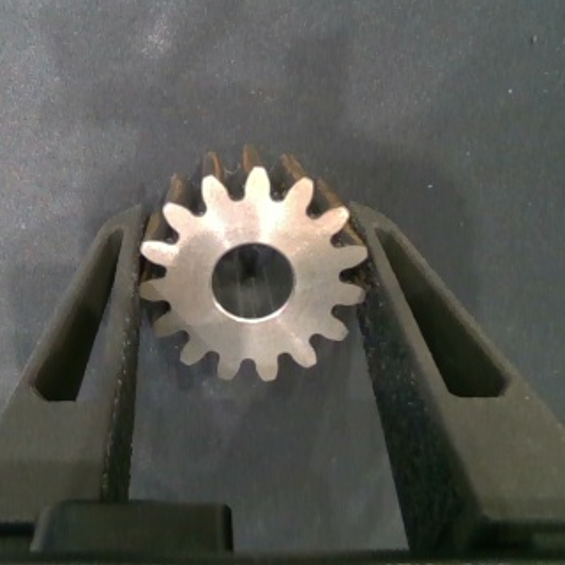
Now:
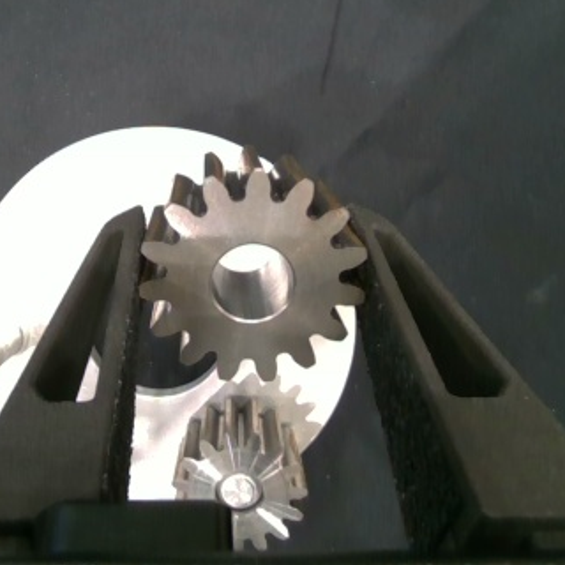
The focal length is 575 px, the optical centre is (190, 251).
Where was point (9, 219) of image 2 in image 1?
out of view
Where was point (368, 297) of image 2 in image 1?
on the gripper
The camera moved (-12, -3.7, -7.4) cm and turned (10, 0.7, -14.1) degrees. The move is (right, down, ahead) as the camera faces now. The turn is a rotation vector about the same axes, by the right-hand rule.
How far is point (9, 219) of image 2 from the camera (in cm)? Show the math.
In image 1: out of view, so can't triangulate
Depth by eye ~ 19.8 cm
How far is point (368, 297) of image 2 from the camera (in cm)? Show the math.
In image 1: it moves with the camera, so can't triangulate
Depth by eye ~ 10.3 cm
